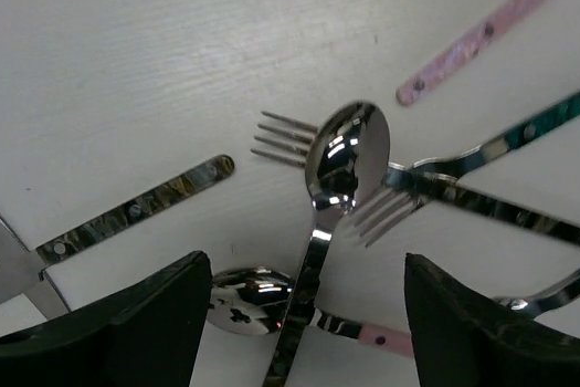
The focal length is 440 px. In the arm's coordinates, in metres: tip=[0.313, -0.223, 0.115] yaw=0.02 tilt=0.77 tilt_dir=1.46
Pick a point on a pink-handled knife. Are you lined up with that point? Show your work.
Pink-handled knife: at (526, 0)
Going straight down, the gripper lands at: (291, 222)
Offset right in the image ≈ 0.125 m
Offset up in the image ≈ 0.120 m
Image right, in the arm's axes = (cos(yaw), sin(yaw)) = (cos(0.02), sin(0.02)) = (1.000, 0.020)
Image up, in the arm's axes = (-sin(yaw), cos(yaw)) = (-0.020, 1.000)
Move = offset right * image right + offset up * image up = 0.125 * (1.000, 0.020) + 0.120 * (-0.020, 1.000) = (0.123, 0.122) m
Target = tip + move = (0.313, -0.223) + (0.123, 0.122) = (0.436, -0.101) m
Length of the move = sqrt(0.123^2 + 0.122^2) = 0.173 m
Lined up (within 0.02 m)? 0.173 >= 0.02, so no
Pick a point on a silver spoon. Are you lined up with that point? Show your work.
Silver spoon: at (347, 157)
Going straight down, the gripper lands at: (291, 222)
Offset right in the image ≈ 0.027 m
Offset up in the image ≈ 0.035 m
Image right, in the arm's axes = (cos(yaw), sin(yaw)) = (cos(0.02), sin(0.02)) = (1.000, 0.020)
Image up, in the arm's axes = (-sin(yaw), cos(yaw)) = (-0.020, 1.000)
Move = offset right * image right + offset up * image up = 0.027 * (1.000, 0.020) + 0.035 * (-0.020, 1.000) = (0.026, 0.036) m
Target = tip + move = (0.313, -0.223) + (0.026, 0.036) = (0.339, -0.187) m
Length of the move = sqrt(0.026^2 + 0.036^2) = 0.044 m
Lined up (within 0.02 m)? 0.044 >= 0.02, so no
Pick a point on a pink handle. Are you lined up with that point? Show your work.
Pink handle: at (381, 337)
Going straight down, the gripper lands at: (291, 222)
Offset right in the image ≈ 0.054 m
Offset up in the image ≈ -0.072 m
Image right, in the arm's axes = (cos(yaw), sin(yaw)) = (cos(0.02), sin(0.02)) = (1.000, 0.020)
Image up, in the arm's axes = (-sin(yaw), cos(yaw)) = (-0.020, 1.000)
Move = offset right * image right + offset up * image up = 0.054 * (1.000, 0.020) + (-0.072) * (-0.020, 1.000) = (0.055, -0.071) m
Target = tip + move = (0.313, -0.223) + (0.055, -0.071) = (0.368, -0.294) m
Length of the move = sqrt(0.055^2 + (-0.071)^2) = 0.090 m
Lined up (within 0.02 m)? 0.090 >= 0.02, so no
